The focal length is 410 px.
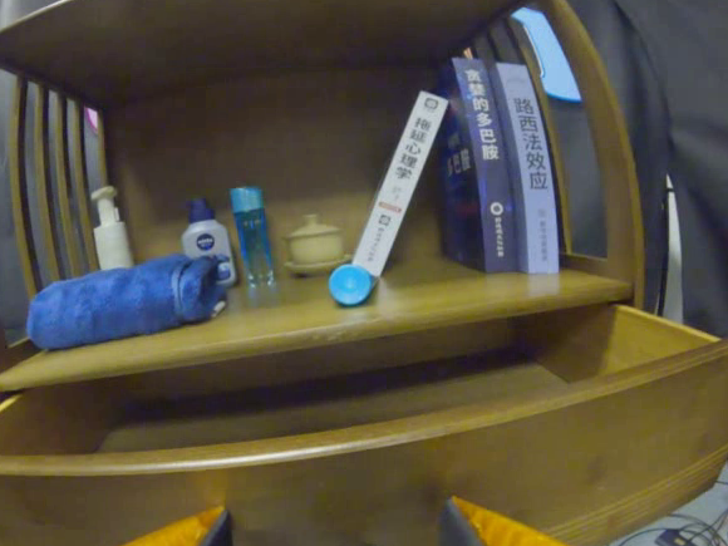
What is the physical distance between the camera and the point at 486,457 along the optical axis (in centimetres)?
13.3

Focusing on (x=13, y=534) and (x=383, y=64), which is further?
(x=383, y=64)

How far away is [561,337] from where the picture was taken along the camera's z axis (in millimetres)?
383

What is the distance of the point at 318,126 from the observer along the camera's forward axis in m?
0.584

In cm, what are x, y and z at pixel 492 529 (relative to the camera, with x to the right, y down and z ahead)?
(4.4, 9.0, 10.2)

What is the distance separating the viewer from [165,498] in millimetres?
118

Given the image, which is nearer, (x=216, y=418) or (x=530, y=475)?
(x=530, y=475)

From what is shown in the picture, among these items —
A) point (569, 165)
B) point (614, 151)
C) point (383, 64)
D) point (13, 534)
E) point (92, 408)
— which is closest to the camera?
point (13, 534)

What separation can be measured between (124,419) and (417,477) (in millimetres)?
418

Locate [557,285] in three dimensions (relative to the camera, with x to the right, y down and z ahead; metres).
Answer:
(0.162, 0.005, 0.319)

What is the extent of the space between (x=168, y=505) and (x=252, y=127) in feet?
1.896

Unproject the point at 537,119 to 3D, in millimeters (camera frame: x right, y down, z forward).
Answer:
(170, -183, 357)

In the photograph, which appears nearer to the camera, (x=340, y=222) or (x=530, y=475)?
(x=530, y=475)

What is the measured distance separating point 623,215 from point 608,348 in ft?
0.433

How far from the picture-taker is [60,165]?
397mm

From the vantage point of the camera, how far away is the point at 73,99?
41.5cm

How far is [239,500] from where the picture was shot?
0.121 m

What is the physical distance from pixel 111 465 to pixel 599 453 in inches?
8.04

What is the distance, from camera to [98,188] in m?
0.488

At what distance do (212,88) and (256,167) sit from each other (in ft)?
0.573

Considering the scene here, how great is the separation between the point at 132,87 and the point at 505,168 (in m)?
0.511

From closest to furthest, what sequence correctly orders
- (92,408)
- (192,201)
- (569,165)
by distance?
1. (92,408)
2. (192,201)
3. (569,165)

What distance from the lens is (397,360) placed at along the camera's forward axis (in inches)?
19.37
